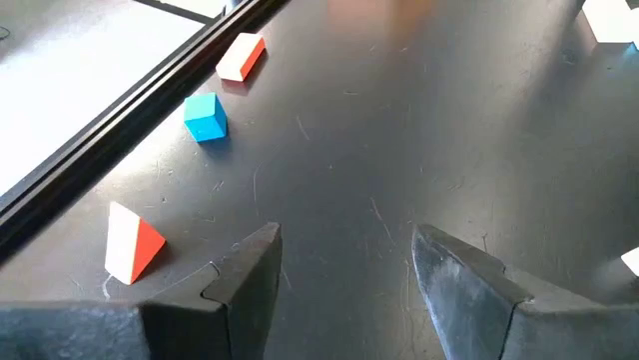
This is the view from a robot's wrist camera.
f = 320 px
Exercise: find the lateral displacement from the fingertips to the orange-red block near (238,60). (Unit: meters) 0.100 m left.
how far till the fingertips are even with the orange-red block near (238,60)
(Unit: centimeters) Something like 26.9 cm.
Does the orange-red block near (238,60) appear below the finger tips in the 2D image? No.
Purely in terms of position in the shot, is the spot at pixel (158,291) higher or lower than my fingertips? In the shot, the spot at pixel (158,291) appears lower than the fingertips.
